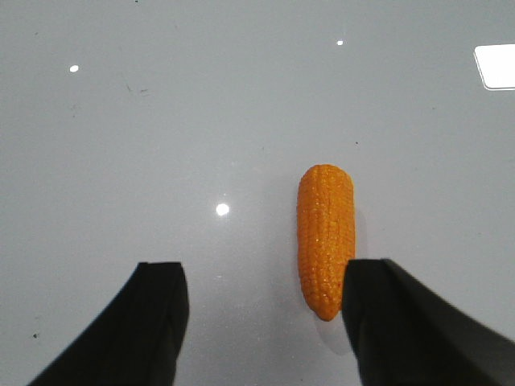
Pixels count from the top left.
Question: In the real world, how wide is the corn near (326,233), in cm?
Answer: Approx. 5 centimetres.

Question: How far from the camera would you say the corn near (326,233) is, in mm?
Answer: Approx. 317 millimetres.

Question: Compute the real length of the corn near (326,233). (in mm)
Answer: Approx. 130 millimetres.

